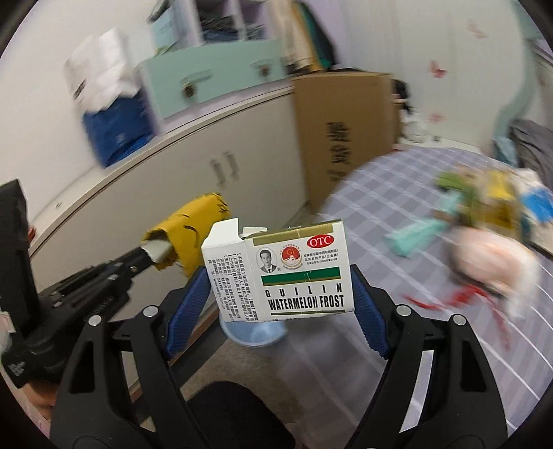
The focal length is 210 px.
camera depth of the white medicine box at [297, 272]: 3.8 in
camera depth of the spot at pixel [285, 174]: 42.4 in
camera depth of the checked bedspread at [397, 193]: 10.1 in
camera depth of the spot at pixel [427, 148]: 13.5 in
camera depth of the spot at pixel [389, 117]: 32.4 in
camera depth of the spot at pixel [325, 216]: 9.8 in
